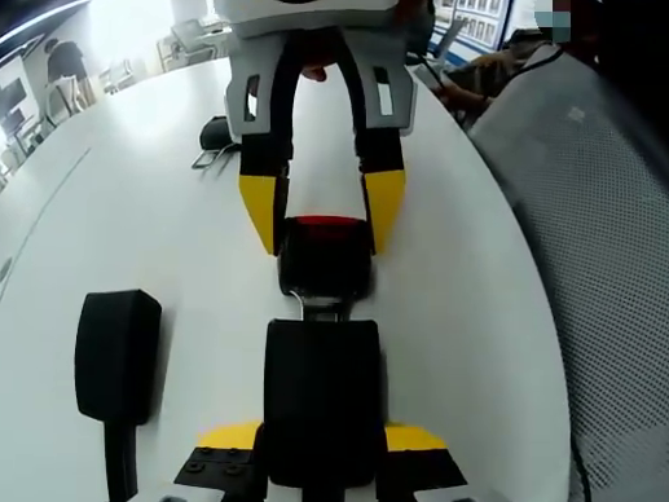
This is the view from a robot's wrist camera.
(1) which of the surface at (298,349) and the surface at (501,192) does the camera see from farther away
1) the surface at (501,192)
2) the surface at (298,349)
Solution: 1
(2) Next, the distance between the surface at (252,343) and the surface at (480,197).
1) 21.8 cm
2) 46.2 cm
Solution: 1
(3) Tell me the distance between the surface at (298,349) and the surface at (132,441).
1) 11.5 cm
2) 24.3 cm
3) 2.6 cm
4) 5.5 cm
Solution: 1
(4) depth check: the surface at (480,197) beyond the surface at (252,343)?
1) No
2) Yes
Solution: 2
